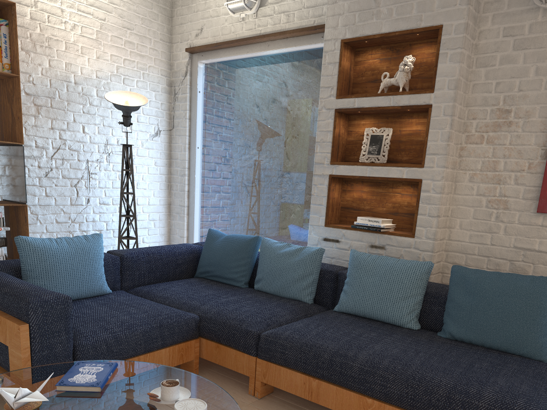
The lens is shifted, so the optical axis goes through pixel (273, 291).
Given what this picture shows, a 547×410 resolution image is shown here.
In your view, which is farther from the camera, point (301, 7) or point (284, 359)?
point (301, 7)

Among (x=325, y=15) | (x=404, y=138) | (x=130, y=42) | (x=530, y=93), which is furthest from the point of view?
(x=130, y=42)

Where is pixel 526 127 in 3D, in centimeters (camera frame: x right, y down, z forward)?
(146, -95, 268)

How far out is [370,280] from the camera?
2.77m

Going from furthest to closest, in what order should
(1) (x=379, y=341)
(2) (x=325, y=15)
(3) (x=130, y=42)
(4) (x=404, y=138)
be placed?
(3) (x=130, y=42), (2) (x=325, y=15), (4) (x=404, y=138), (1) (x=379, y=341)

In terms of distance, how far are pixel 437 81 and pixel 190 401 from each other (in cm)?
243

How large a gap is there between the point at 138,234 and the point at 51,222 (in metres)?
0.86

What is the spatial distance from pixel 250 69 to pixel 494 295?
2.82 metres

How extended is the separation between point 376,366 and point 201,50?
11.1ft

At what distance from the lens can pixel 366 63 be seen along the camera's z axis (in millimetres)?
3219

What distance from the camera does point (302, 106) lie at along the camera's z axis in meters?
3.69

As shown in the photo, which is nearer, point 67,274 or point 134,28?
point 67,274

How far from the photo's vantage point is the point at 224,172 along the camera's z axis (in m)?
4.31

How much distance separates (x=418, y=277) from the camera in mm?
2638

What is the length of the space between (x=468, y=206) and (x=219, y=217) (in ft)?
7.53

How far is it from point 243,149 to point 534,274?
8.34 ft

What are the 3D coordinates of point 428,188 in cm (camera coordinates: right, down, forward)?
(97, -65, 291)

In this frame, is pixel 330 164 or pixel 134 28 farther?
pixel 134 28

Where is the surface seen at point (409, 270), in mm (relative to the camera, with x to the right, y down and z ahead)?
(779, -122, 2657)

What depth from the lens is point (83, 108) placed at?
381 cm

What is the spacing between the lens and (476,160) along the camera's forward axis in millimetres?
2875

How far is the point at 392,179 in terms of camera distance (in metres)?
3.04

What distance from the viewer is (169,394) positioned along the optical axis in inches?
64.5
